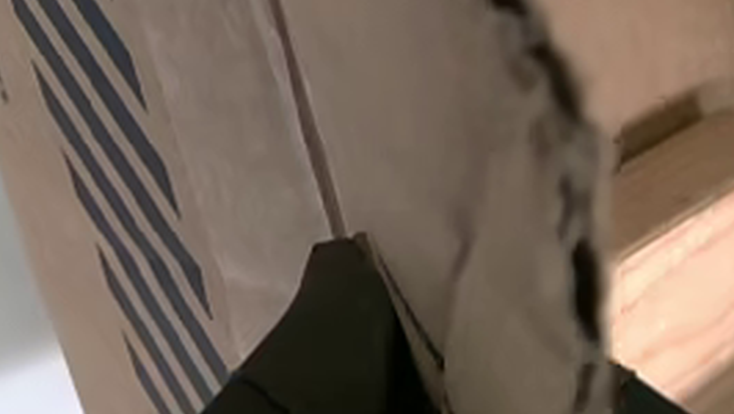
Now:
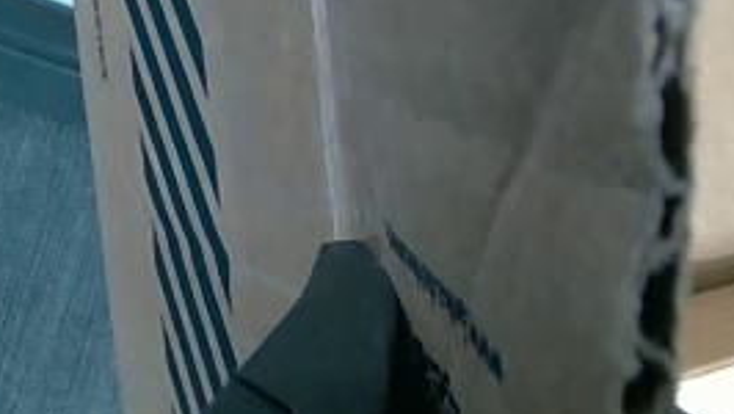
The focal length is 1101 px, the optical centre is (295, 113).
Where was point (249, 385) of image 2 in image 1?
on the gripper
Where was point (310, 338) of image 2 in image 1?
on the gripper
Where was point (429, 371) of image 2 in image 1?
on the gripper
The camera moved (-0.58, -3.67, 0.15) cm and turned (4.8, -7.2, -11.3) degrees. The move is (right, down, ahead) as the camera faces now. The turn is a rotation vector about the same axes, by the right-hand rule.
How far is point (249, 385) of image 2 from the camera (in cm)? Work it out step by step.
In image 1: it moves with the camera, so can't triangulate
Depth ≈ 7.4 cm
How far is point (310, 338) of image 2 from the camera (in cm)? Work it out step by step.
In image 1: it moves with the camera, so can't triangulate
Depth ≈ 8.2 cm
